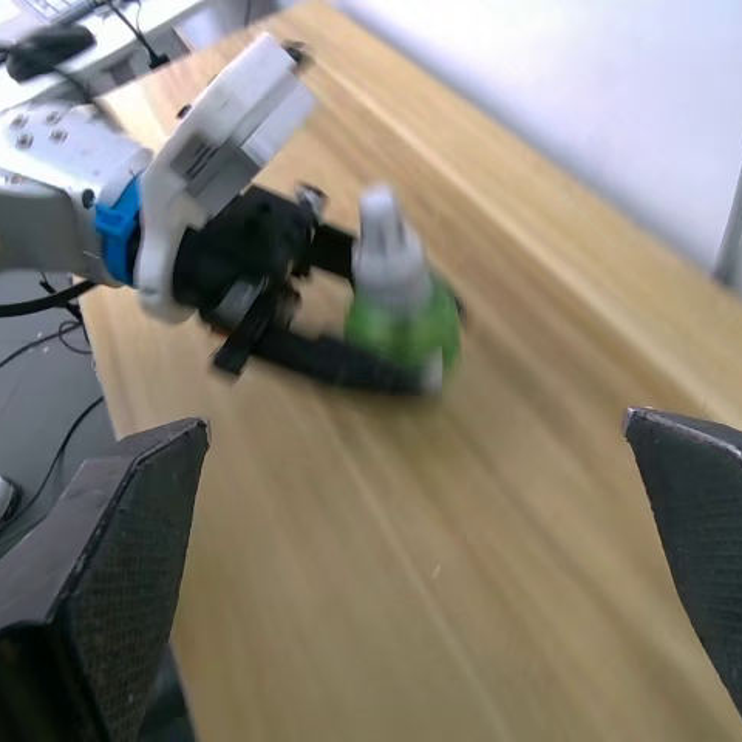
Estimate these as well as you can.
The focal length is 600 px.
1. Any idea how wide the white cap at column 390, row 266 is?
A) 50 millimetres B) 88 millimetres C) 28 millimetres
C)
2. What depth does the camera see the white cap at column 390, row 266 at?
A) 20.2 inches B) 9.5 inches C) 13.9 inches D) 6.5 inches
B)
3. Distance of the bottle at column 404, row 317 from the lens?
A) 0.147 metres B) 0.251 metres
B)
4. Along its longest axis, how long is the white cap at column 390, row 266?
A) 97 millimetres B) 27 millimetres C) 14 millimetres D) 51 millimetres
D)
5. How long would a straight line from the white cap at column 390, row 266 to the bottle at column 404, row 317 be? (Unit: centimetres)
2.3 centimetres
